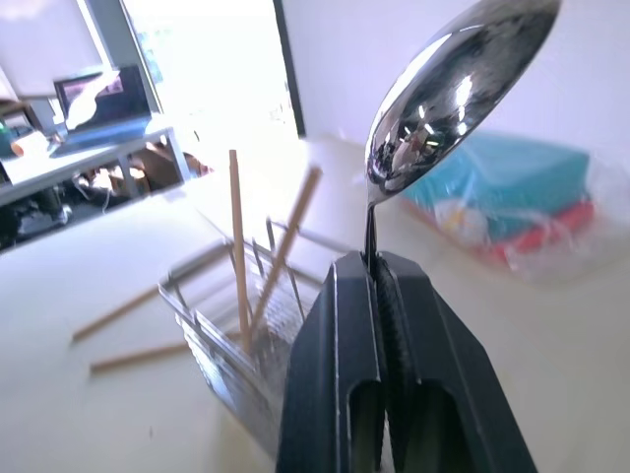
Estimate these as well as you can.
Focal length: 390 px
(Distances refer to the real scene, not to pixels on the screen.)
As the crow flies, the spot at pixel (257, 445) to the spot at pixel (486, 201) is 36.5 cm.
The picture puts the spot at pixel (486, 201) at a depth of 46.5 cm.
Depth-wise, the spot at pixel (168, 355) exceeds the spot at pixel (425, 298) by 36.1 cm.
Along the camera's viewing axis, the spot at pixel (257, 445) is 32.5 cm out.
